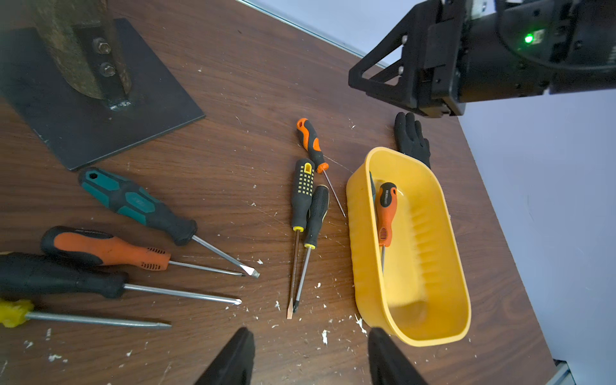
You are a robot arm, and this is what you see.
The yellow storage box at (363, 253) is at a depth of 27.9 cm.
From the hand's current position, the yellow storage box is to the right.
